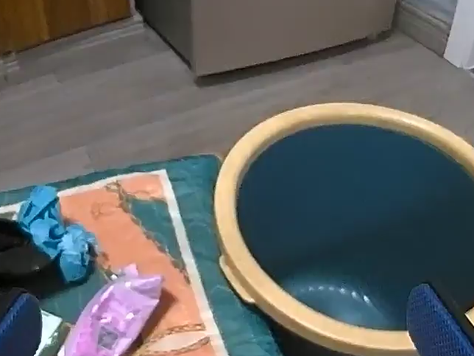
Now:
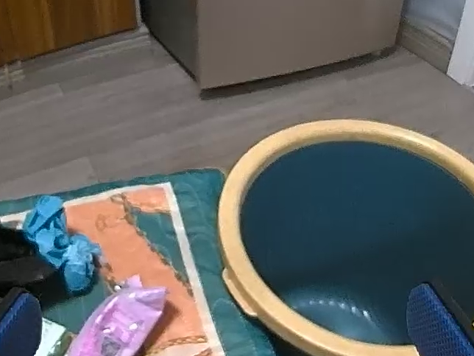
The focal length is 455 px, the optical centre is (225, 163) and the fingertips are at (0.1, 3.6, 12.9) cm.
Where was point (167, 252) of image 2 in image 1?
[163, 239]
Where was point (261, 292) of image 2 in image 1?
[259, 279]
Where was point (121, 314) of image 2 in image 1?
[118, 303]
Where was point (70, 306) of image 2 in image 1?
[66, 296]
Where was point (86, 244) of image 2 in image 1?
[81, 233]
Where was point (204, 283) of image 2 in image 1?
[201, 270]
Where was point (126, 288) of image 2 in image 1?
[122, 277]
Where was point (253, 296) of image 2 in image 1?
[251, 283]
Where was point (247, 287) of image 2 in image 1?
[245, 274]
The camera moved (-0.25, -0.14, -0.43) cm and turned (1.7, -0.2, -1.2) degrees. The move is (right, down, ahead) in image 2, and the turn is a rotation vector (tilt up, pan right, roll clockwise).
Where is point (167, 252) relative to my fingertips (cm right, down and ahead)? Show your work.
In image 1: (163, 239)
Lens distortion: small
With the camera's turn undone = (163, 239) rotated by (-1.7, 0.2, 1.2) degrees = (163, 252)
Parallax in x = 163 - 167 = -4 px, too small to triangulate
Depth ≈ 35.5 cm
Right of the camera ≈ -4.6 cm
Down from the camera ≈ 7.1 cm
Offset = (right, down, depth) - fingertips = (-4.6, 7.1, 35.5) - (0.1, 3.6, 12.9) = (-4.7, 3.5, 22.6) cm
Would the fingertips close on that exact spot? no
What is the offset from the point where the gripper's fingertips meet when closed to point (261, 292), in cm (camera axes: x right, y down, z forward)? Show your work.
In image 1: (259, 279)
Lens distortion: small
With the camera's turn undone = (259, 279) rotated by (-1.7, 0.2, 1.2) degrees = (258, 294)
Parallax in x = 258 - 261 = -3 px, too small to triangulate
Depth ≈ 29.4 cm
Right of the camera ≈ 2.4 cm
Down from the camera ≈ 8.6 cm
Offset = (right, down, depth) - fingertips = (2.4, 8.6, 29.4) - (0.1, 3.6, 12.9) = (2.3, 5.0, 16.5) cm
Would the fingertips close on that exact spot? no
